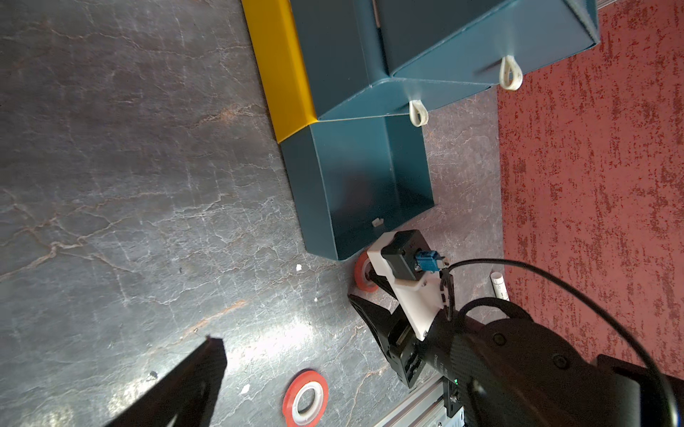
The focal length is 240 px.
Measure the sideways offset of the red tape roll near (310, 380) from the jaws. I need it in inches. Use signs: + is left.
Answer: 1.3
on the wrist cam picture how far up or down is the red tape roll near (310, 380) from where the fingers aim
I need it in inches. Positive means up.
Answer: -7.3
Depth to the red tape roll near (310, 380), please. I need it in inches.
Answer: 10.4
